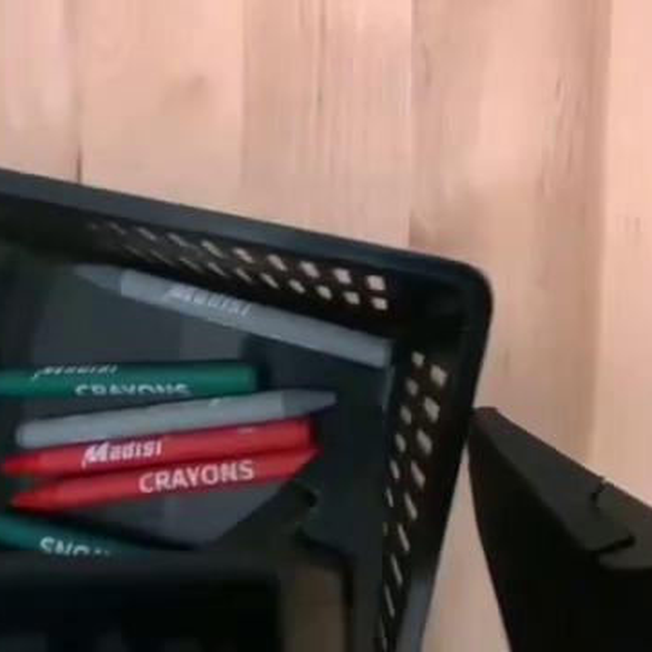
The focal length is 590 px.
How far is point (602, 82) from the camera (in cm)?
15.3
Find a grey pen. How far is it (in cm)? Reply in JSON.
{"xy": [296, 328], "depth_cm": 15.4}
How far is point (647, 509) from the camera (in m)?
0.068
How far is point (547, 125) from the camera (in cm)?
15.4
